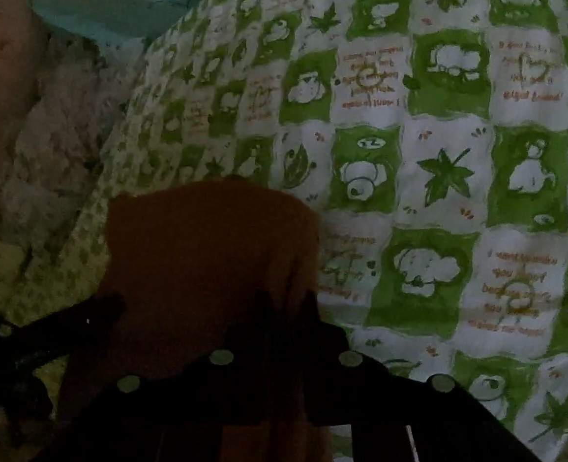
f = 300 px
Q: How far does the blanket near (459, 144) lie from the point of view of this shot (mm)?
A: roughly 108 mm
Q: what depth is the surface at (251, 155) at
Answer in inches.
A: roughly 7.3 in
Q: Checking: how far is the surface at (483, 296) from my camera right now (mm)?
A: roughly 94 mm
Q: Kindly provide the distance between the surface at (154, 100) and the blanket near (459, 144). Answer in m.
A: roughly 0.312 m
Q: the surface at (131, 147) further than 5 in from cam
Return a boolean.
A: true
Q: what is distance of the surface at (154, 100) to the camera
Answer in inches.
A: roughly 11.8 in
